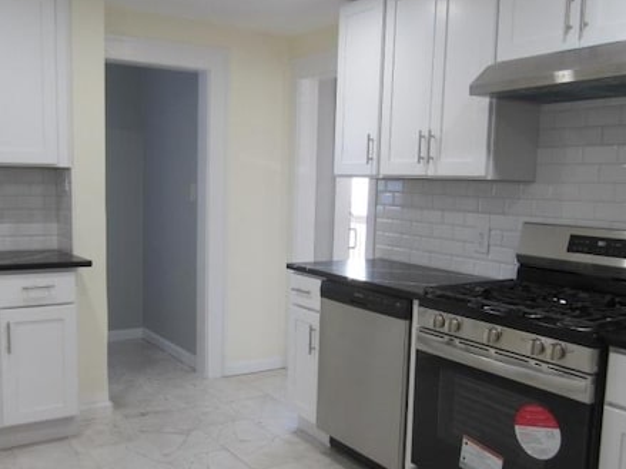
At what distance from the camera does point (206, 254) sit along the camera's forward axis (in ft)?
14.9

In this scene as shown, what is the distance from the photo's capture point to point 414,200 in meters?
3.71

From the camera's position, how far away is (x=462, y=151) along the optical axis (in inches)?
119

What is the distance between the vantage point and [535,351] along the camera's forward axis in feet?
7.32

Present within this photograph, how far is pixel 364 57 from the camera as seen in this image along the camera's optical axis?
11.7ft

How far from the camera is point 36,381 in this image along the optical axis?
335 cm

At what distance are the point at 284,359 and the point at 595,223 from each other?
8.93 ft

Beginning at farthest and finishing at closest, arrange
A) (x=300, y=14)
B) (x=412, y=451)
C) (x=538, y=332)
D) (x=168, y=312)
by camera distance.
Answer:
1. (x=168, y=312)
2. (x=300, y=14)
3. (x=412, y=451)
4. (x=538, y=332)

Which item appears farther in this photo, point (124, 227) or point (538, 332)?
point (124, 227)

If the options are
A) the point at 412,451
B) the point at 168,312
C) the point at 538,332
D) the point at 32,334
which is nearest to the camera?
the point at 538,332

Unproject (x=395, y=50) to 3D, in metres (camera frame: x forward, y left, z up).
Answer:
(3.37, -0.41, 0.91)

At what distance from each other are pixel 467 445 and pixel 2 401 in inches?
89.2

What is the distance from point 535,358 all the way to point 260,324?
2819mm

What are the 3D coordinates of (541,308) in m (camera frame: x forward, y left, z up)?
(2.38, -0.80, -0.26)

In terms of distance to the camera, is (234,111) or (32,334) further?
(234,111)

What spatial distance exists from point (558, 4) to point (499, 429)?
5.26 feet

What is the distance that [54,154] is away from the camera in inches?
142

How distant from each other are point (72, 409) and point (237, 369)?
4.78ft

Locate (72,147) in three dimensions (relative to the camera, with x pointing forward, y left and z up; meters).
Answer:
(3.65, 1.33, 0.48)

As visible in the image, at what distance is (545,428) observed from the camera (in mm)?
2227

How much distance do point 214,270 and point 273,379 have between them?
873mm

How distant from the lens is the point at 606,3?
2459 mm
